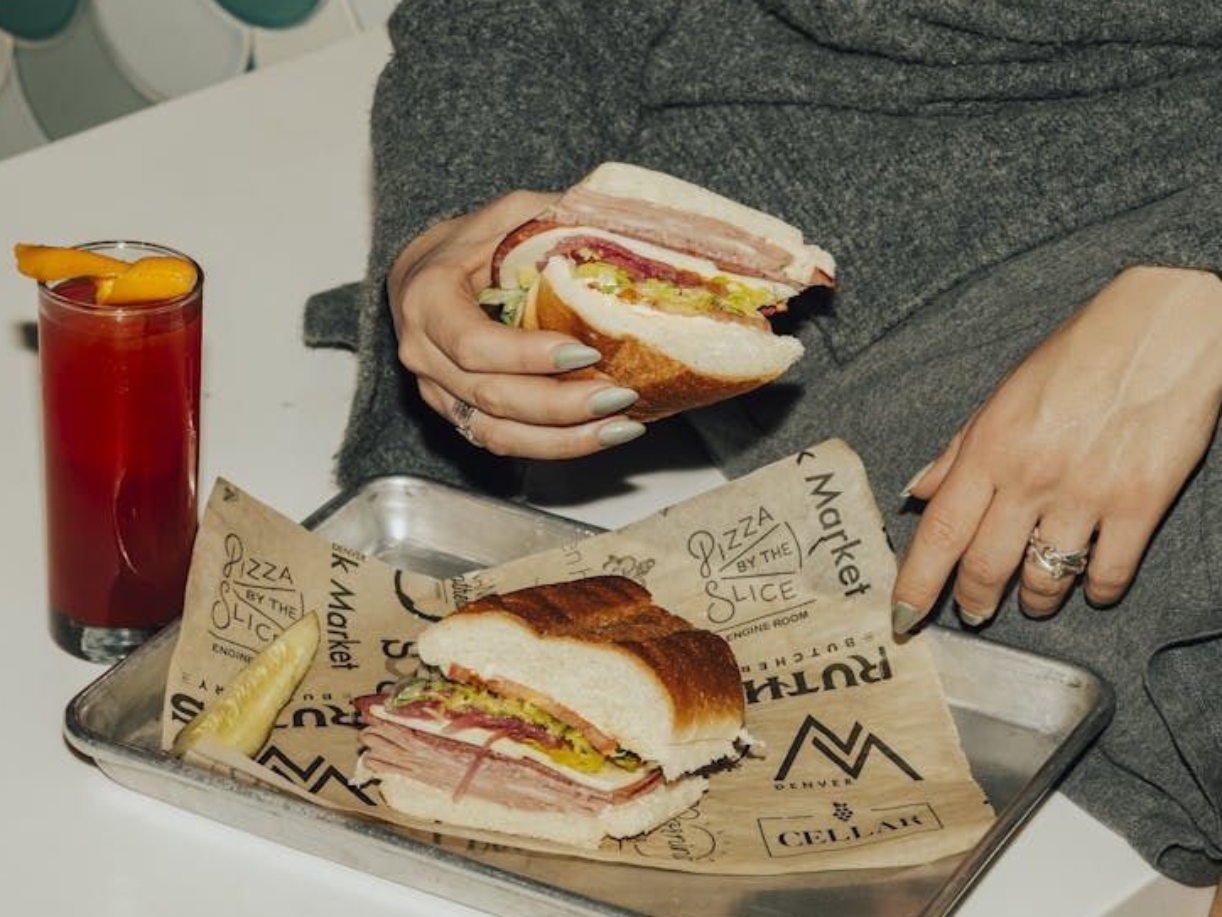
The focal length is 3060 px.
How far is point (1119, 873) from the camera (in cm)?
102.3
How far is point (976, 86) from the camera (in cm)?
115.9
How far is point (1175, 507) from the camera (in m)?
1.071
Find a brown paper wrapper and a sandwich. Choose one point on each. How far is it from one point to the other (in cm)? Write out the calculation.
Brown paper wrapper: at (702, 569), depth ≈ 110.9 cm
Sandwich: at (557, 716), depth ≈ 101.2 cm
Offset across the image ≈ 6.9 cm
Depth offset = 110.9 − 101.2 = 9.7 cm
Straight-line distance = √(offset across the image² + depth offset²) = √(6.9² + 9.7²) = 11.9 cm
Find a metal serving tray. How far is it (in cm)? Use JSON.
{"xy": [618, 900], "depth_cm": 96.6}
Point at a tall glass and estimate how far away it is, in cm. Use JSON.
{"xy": [117, 458], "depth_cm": 104.4}
